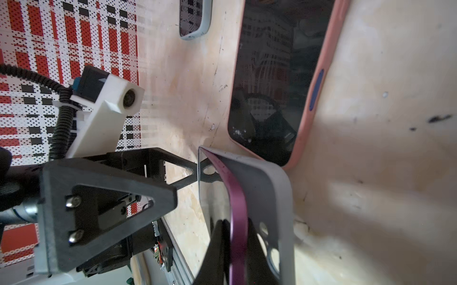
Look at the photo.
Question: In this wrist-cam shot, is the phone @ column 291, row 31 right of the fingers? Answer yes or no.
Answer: Yes.

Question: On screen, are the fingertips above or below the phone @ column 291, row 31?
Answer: Below.

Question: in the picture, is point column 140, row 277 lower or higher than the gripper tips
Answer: Lower.

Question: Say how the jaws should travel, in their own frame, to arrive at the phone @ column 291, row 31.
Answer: 3.6 centimetres right, 9.8 centimetres up and 4.8 centimetres forward.

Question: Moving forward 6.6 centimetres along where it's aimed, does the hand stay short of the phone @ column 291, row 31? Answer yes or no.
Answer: No.

